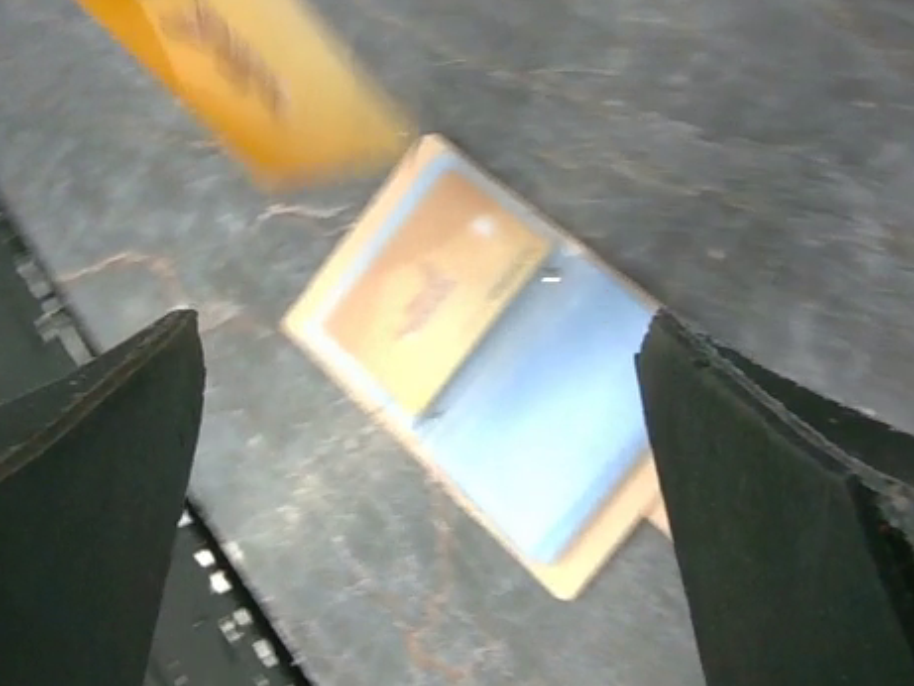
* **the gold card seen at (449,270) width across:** 0.06 m.
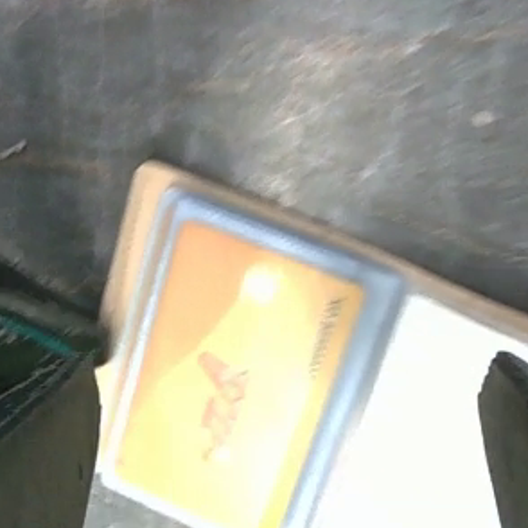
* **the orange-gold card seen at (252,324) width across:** 0.06 m.
